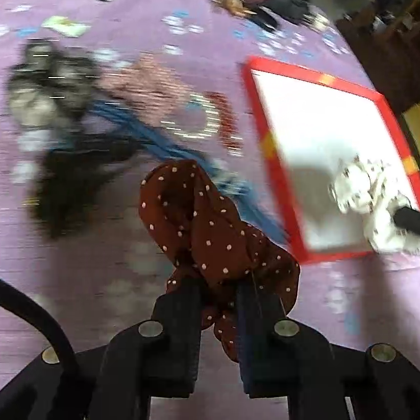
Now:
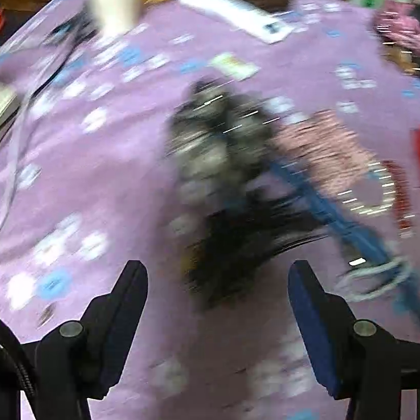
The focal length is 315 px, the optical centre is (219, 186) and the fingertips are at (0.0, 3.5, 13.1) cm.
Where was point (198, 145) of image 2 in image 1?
[31, 98]
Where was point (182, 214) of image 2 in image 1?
[23, 160]
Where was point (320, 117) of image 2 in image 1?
[142, 60]
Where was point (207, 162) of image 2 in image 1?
[38, 110]
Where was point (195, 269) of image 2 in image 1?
[37, 207]
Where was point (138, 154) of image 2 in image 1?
out of view
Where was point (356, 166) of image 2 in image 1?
[177, 99]
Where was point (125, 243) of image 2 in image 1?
out of view
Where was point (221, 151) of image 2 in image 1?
[49, 100]
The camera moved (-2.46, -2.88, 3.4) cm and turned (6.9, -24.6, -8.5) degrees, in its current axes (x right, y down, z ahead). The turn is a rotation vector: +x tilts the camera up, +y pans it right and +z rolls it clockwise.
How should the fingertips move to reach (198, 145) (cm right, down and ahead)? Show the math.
In image 1: (31, 98)
Lens distortion: too large to triangulate
Depth by eye ≈ 25.1 cm
Right of the camera = (x - centre x) * depth / focal length = (198 - 219) * 25.1 / 315 = -1.7 cm
Down from the camera = (y - centre y) * depth / focal length = (145 - 186) * 25.1 / 315 = -3.3 cm
From the fingertips = (right, down, depth) - fingertips = (-1.7, -3.3, 25.1) - (0.0, 3.5, 13.1) = (-1.7, -6.8, 12.0) cm
Between the fingers? no
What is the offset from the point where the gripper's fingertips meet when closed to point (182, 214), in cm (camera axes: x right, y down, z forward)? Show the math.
In image 1: (23, 160)
Lens distortion: too large to triangulate
Depth by eye ≈ 25.0 cm
Right of the camera = (x - centre x) * depth / focal length = (182 - 219) * 25.0 / 315 = -2.9 cm
Down from the camera = (y - centre y) * depth / focal length = (214 - 186) * 25.0 / 315 = 2.2 cm
From the fingertips = (right, down, depth) - fingertips = (-2.9, 2.2, 25.0) - (0.0, 3.5, 13.1) = (-2.9, -1.3, 11.9) cm
Between the fingers? no
